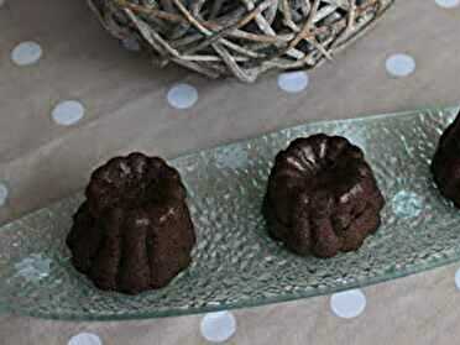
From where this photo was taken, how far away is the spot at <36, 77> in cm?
68.6
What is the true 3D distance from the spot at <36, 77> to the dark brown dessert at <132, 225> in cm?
13.7
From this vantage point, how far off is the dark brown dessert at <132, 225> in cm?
58.3
